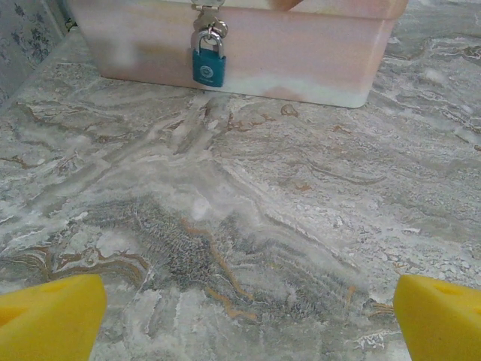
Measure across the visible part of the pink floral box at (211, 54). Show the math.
Physical size ≈ 23.2 cm
Endpoints: (92, 54), (382, 54)
Size in pixels = 382 - 92 = 290 px
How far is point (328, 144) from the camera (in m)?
0.21
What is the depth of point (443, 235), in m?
0.17
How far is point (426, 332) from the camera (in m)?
0.08
